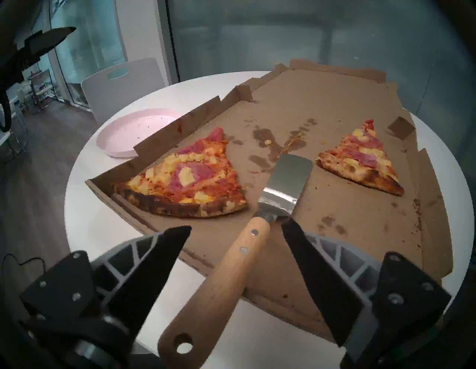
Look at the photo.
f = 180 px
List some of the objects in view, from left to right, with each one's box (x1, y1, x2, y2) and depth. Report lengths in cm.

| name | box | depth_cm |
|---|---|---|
| white chair | [81, 57, 165, 125] | 81.6 |
| cardboard pizza box | [86, 60, 453, 341] | 44.8 |
| pink plate | [97, 108, 181, 157] | 36.9 |
| pizza slice | [112, 127, 247, 218] | 24.6 |
| metal spatula | [158, 154, 313, 369] | 9.1 |
| pizza slice | [316, 119, 404, 196] | 26.9 |

